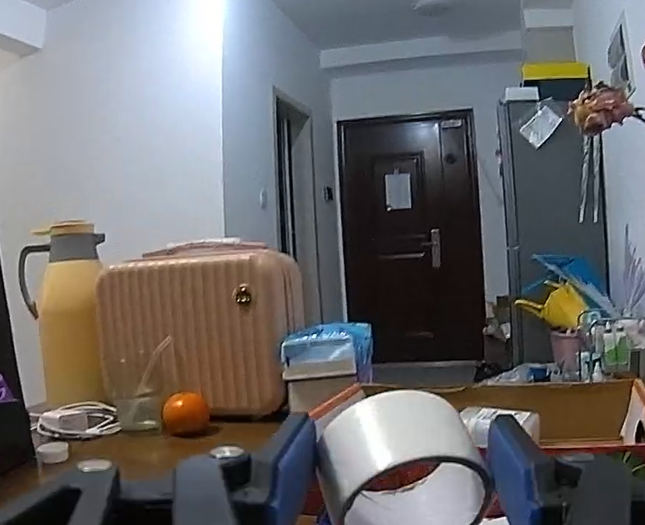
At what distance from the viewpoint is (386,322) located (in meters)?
5.143

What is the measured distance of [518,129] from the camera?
318.1 cm

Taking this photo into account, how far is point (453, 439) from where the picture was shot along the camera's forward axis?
128mm

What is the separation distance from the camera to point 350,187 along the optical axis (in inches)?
205.66

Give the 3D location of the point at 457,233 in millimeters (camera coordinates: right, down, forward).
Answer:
(1109, -244, 4972)

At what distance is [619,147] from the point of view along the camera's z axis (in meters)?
2.556

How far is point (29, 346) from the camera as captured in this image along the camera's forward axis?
136.00 inches

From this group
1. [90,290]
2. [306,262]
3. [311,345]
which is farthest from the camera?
[306,262]

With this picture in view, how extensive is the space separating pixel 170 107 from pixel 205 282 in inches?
103.12

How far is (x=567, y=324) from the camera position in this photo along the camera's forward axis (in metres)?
2.672

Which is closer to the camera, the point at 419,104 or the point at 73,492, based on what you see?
the point at 73,492

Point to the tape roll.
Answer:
(409, 484)

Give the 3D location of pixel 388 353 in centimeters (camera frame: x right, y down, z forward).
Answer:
(55.3, 77.2, 514.8)

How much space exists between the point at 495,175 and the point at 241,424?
4.426 m

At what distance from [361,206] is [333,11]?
1.711m

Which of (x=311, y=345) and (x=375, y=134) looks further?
(x=375, y=134)

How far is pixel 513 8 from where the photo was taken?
13.095 ft

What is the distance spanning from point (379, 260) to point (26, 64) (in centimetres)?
319.8
